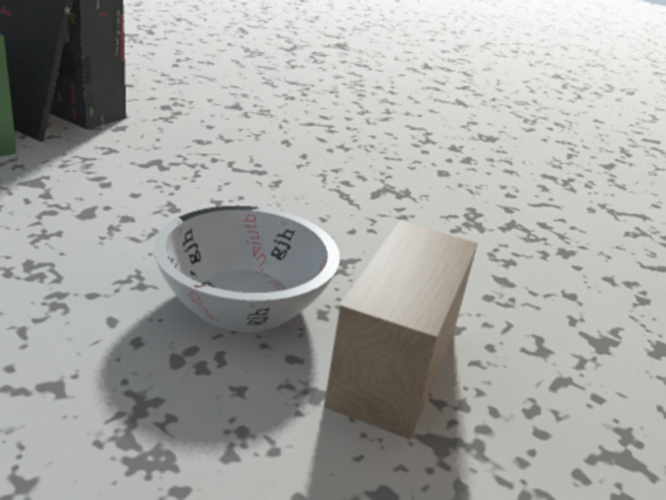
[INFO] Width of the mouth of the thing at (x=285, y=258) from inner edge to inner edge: 0.071 metres
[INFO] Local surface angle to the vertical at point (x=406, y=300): 90 deg
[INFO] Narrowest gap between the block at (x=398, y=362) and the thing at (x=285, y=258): 0.018 metres
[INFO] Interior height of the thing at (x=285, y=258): 0.025 metres
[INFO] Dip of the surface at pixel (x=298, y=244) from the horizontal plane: 64 deg
